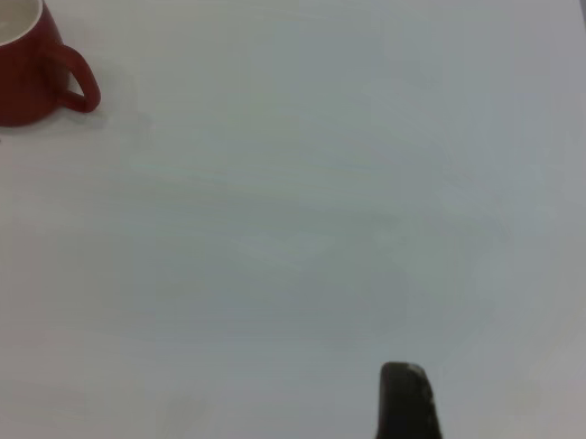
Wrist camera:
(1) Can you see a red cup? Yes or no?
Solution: yes
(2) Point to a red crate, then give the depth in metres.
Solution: no red crate in this image
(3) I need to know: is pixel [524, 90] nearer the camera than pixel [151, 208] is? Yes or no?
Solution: no
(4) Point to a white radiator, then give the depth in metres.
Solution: no white radiator in this image
